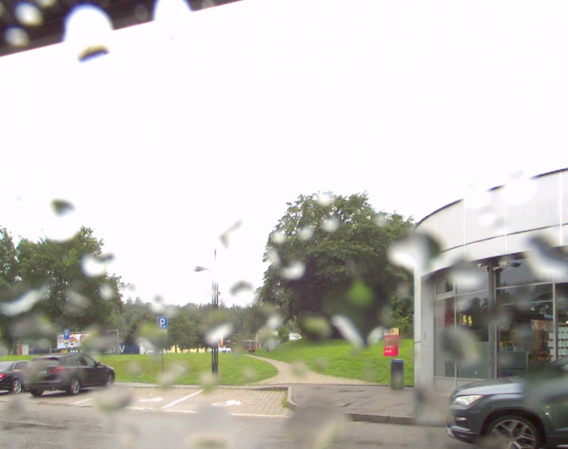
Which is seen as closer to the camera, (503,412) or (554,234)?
(503,412)

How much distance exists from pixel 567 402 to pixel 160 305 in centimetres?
2058

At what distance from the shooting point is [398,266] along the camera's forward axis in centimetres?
4269

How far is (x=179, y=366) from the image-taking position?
27.4 m

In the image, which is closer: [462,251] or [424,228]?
[462,251]

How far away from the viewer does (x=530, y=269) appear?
1601 cm

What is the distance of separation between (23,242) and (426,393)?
146 ft

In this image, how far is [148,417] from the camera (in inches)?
464

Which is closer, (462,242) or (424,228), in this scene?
(462,242)

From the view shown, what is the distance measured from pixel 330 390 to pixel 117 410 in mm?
6867

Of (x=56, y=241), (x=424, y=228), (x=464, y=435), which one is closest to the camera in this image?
(x=464, y=435)

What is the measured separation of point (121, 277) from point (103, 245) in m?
3.99

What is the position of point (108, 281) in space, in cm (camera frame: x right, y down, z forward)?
(-1863, 573, 5427)

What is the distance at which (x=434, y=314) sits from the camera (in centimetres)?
1703

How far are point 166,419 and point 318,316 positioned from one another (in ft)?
128

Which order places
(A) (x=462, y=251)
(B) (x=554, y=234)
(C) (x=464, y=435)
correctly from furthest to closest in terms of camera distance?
(A) (x=462, y=251)
(B) (x=554, y=234)
(C) (x=464, y=435)

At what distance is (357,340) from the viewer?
40.5m

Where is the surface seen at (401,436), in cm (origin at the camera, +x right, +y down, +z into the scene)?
(203, 356, 868)

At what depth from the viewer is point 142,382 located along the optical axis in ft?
77.6

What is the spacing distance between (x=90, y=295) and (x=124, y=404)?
39.1 metres

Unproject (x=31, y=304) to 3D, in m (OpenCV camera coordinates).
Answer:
(-24.58, 7.44, 48.93)

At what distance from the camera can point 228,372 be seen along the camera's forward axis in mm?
24679

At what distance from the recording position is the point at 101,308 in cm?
5066
